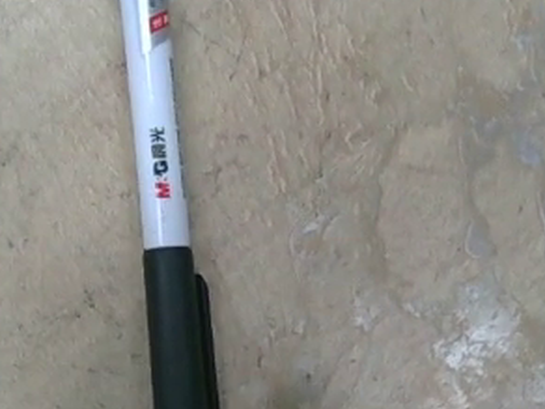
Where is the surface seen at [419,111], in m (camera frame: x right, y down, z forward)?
(0.035, -0.022, 0.195)

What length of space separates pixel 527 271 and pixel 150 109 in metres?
0.097

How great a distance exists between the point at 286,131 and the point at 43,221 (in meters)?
0.058

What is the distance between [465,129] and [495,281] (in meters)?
0.037

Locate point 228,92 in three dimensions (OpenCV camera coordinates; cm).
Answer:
(-1.0, -2.5, 18.8)

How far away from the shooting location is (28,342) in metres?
0.172

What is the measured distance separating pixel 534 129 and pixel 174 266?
9.5 centimetres

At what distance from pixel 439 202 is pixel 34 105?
95 mm

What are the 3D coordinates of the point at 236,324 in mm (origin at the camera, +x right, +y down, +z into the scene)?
(-8, 27, 180)

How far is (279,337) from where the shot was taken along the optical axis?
0.594 ft

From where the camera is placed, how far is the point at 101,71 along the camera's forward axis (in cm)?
18.4

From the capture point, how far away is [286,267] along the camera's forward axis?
184 millimetres

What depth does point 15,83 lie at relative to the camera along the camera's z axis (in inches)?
7.10

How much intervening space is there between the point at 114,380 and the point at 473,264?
0.088m

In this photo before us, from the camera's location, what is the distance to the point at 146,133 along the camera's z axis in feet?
0.573

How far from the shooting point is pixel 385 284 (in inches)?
7.37

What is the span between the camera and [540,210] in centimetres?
19.6

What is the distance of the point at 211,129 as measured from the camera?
0.186 metres
